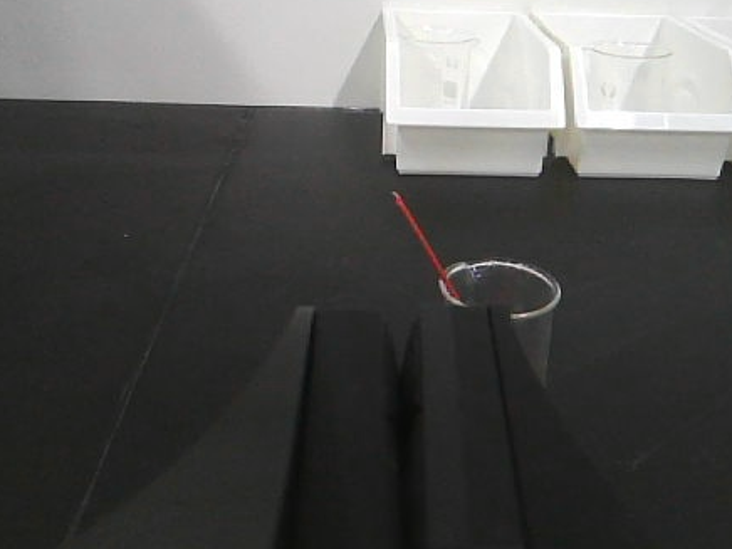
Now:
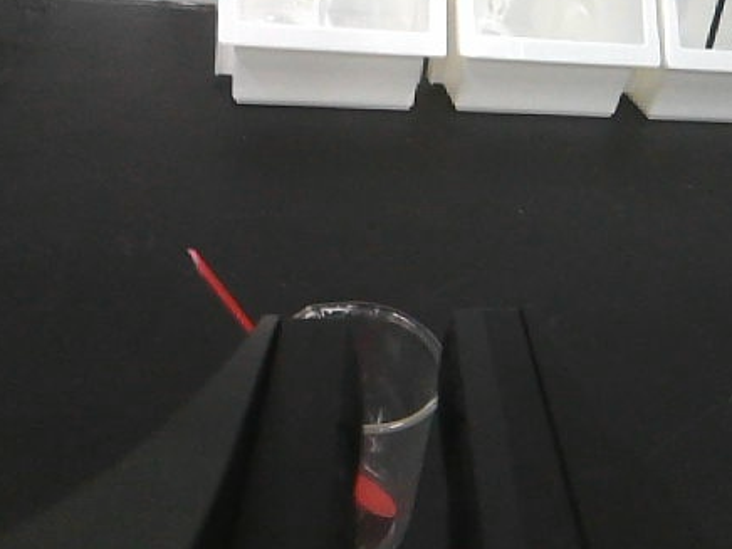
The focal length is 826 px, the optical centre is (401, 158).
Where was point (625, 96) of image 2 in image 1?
[729, 163]
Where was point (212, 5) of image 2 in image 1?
[376, 108]
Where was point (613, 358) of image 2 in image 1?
[709, 339]
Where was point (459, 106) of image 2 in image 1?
[580, 173]
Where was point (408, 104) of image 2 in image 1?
[537, 172]
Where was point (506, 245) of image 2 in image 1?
[620, 267]
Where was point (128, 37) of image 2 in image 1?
[314, 133]
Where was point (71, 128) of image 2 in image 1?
[280, 192]
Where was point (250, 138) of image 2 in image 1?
[412, 197]
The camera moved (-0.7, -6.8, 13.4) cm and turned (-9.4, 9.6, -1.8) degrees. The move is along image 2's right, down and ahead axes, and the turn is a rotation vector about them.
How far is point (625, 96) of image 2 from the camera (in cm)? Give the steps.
Same point in image 1: (729, 163)
Lens distortion: small
Corrected for the turn = (729, 163) rotated by (9.4, -9.6, 1.8) degrees = (582, 37)
Disparity in y = 37 - 96 = -59 px
Pixels from centre = 37 - 158 = -121 px
Depth = (focal length × move down - pixels from centre × move ahead) / disparity = (826 × (-6.8) - (-121) × 13.4) / (-59) = (-5616.8 - (-1621.4)) / (-59) = -3995.4 / (-59) = 67.7 cm
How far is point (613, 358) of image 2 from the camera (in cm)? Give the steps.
Same point in image 1: (709, 339)
Lens distortion: small
Corrected for the turn = (709, 339) rotated by (9.4, -9.6, 1.8) degrees = (551, 202)
Disparity in y = 202 - 358 = -156 px
Pixels from centre = 202 - 158 = 44 px
Depth = (focal length × move down - pixels from centre × move ahead) / disparity = (826 × (-6.8) - 44 × 13.4) / (-156) = (-5616.8 - 589.6) / (-156) = -6206.4 / (-156) = 39.8 cm
